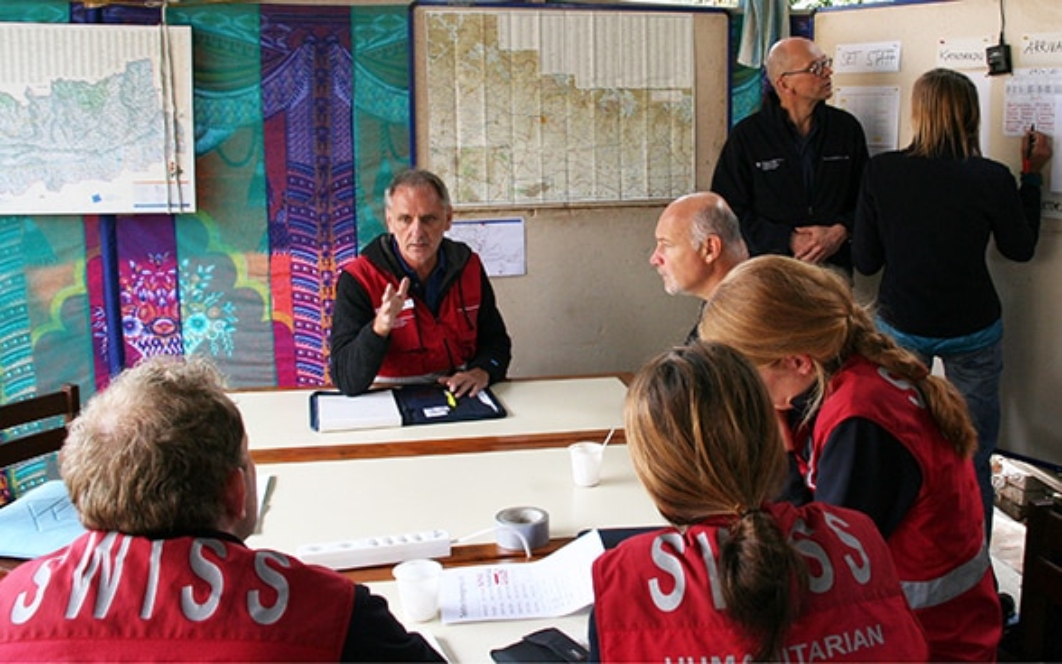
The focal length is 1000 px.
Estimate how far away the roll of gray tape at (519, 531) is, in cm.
188.5
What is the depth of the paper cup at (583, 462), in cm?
220.9
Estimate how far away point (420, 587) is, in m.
1.602
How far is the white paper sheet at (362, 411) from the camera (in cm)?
274.2
